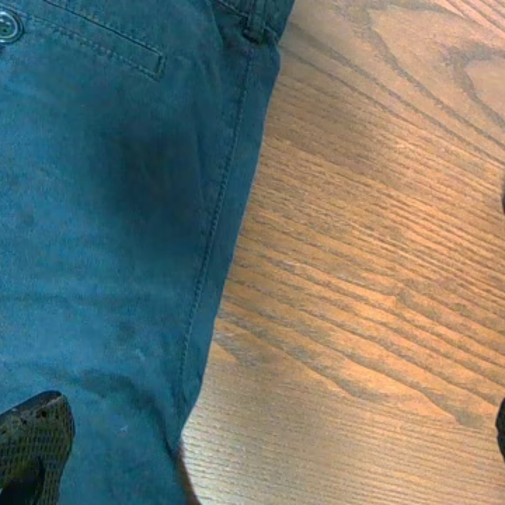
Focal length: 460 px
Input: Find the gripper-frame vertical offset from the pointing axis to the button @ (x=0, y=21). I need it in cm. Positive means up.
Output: 7.6
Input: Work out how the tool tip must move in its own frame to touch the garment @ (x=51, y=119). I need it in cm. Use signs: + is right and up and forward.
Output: -10.6, 3.6, 13.9
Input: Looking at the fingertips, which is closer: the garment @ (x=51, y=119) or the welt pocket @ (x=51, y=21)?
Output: garment
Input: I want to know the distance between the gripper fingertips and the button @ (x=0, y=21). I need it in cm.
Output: 21.3
